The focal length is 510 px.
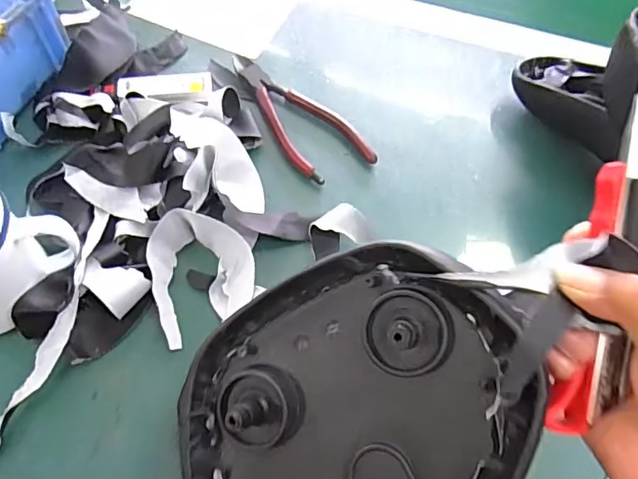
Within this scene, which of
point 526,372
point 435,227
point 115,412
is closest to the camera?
point 526,372

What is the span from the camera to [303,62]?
47.5 cm

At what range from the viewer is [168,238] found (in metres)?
0.363

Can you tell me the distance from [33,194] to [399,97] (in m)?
0.316

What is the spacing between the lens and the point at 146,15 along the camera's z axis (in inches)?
19.48

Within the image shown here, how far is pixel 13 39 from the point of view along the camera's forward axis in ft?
1.295

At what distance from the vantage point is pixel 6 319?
1.050 feet

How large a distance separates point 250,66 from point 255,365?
0.294 m

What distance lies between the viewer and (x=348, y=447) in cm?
25.9

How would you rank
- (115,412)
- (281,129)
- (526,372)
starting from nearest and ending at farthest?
1. (526,372)
2. (115,412)
3. (281,129)

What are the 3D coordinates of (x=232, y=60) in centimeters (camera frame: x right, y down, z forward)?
(-8.0, -16.6, 46.7)

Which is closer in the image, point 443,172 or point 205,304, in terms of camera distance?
point 205,304

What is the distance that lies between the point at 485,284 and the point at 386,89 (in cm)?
28.7

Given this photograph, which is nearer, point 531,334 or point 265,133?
point 531,334

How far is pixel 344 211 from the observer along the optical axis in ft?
1.214

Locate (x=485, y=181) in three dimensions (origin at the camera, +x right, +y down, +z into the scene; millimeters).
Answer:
(135, -47, 419)

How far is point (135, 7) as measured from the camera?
0.500 m

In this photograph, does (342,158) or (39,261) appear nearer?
(39,261)

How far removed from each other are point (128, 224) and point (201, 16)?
0.837ft

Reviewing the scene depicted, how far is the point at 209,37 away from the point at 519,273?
0.384 meters

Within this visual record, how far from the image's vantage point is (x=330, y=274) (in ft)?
0.901

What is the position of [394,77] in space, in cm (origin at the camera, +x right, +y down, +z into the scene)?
(7.0, -15.0, 47.4)

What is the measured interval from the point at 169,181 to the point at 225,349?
158mm
